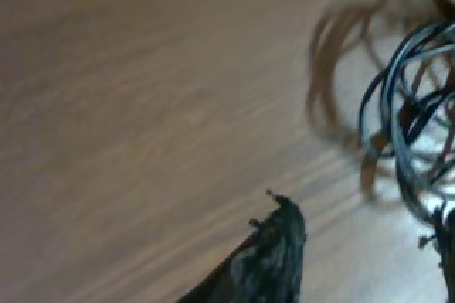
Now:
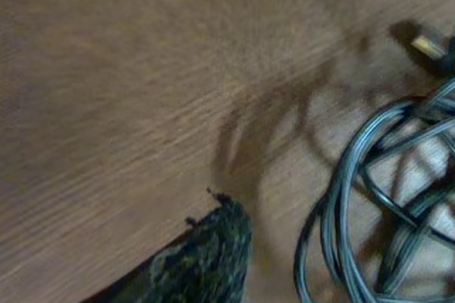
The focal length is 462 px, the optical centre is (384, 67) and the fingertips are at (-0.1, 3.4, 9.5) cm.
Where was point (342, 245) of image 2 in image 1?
[392, 107]
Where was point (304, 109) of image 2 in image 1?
[366, 24]
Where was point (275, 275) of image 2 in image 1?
[337, 127]
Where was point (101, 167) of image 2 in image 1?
[244, 34]
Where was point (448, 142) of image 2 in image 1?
[453, 60]
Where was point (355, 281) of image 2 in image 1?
[396, 132]
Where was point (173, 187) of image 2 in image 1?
[284, 57]
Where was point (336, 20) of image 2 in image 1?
out of view
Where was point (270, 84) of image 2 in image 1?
[347, 2]
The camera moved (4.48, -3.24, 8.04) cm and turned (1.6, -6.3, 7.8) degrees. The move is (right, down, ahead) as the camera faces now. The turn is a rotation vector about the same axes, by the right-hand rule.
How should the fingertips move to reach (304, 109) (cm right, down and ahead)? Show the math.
Same point in image 1: (366, 24)
Lens distortion: small
Corrected for the turn = (366, 24) rotated by (-1.6, 6.3, -7.8) degrees = (412, 36)
Parallax in x = 412 − 304 = 108 px
Pixels from centre = 412 − 384 = 28 px
Depth = (focal length × move right − pixels from centre × move ahead) / parallax = (462 × 4.48 − 28 × 8.04) / 108 = (2069.76 − 225.12) / 108 = 1844.64 / 108 = 17.1 cm
Right of the camera = (x − centre x) × depth / focal length = (304 − 384) × 17.1 / 462 = -3.0 cm
Down from the camera = (y − centre y) × depth / focal length = (109 − 67) × 17.1 / 462 = 1.6 cm
Offset = (right, down, depth) − fingertips = (-3.0, 1.6, 17.1) − (-0.1, 3.4, 9.5) = (-2.9, -1.8, 7.6) cm
If I closed now, would that point be between the fingertips? no
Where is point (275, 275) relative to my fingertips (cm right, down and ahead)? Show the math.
Same point in image 1: (337, 127)
Lens distortion: small
Corrected for the turn = (337, 127) rotated by (-1.6, 6.3, -7.8) degrees = (397, 142)
Parallax in y = 142 − 275 = -133 px
Pixels from centre = 142 − 67 = 75 px
Depth = (focal length × move down − pixels from centre × move ahead) / parallax = (462 × (-3.24) − 75 × 8.04) / (-133) = (-1496.88 − 603) / (-133) = -2099.88 / (-133) = 15.8 cm
Right of the camera = (x − centre x) × depth / focal length = (275 − 384) × 15.8 / 462 = -3.7 cm
Down from the camera = (y − centre y) × depth / focal length = (275 − 67) × 15.8 / 462 = 7.1 cm
Offset = (right, down, depth) − fingertips = (-3.7, 7.1, 15.8) − (-0.1, 3.4, 9.5) = (-3.6, 3.7, 6.3) cm
If I closed now, would that point be between the fingertips? no
